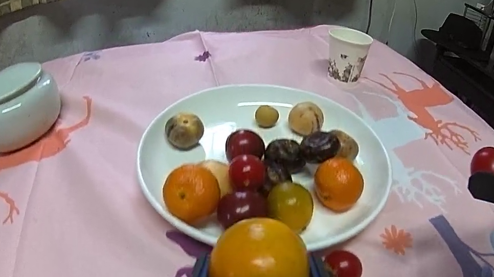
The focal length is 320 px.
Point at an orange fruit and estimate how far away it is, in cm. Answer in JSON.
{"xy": [259, 261], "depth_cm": 9.8}
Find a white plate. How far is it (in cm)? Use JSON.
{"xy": [225, 109], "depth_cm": 38.3}
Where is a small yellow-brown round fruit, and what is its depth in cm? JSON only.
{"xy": [267, 114], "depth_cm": 36.8}
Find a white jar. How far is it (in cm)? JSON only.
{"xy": [17, 105], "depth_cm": 29.7}
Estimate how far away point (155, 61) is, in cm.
49.5
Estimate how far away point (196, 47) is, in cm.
53.8
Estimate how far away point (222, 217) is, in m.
0.242
